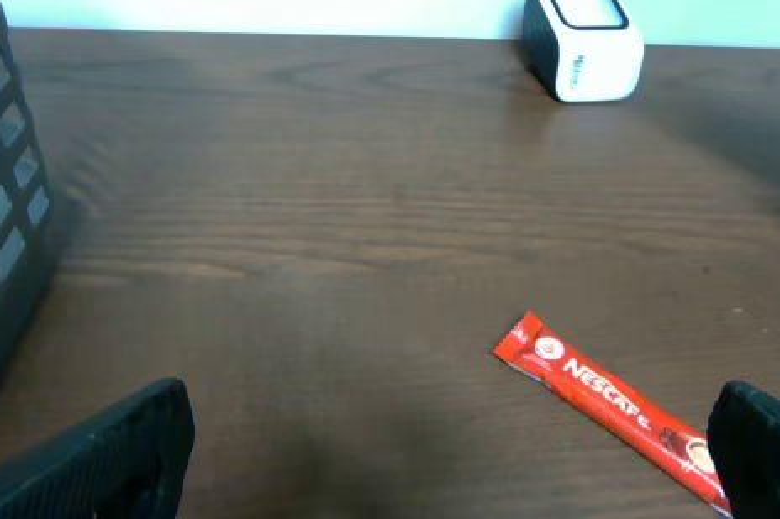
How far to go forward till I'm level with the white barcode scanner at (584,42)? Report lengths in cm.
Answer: I'd say 43.0 centimetres.
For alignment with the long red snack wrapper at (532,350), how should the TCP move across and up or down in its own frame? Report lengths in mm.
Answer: You'd move 44 millimetres to the right and 114 millimetres down.
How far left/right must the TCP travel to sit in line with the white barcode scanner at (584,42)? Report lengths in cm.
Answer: Around 12.0 centimetres to the right.
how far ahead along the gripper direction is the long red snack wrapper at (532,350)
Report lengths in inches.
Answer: 6.0 inches from the fingertips.
